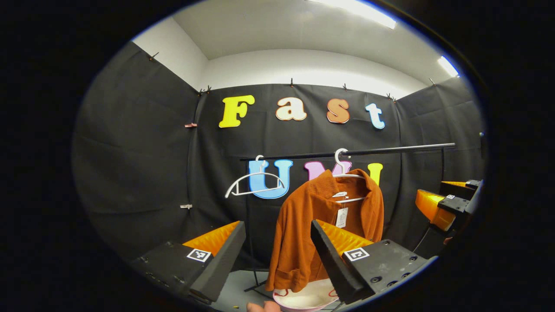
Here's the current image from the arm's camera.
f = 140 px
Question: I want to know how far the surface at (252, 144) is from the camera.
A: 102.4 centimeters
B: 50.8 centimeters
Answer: A

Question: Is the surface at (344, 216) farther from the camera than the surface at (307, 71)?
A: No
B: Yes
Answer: A

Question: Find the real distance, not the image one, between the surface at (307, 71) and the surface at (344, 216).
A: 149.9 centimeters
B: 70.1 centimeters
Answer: A

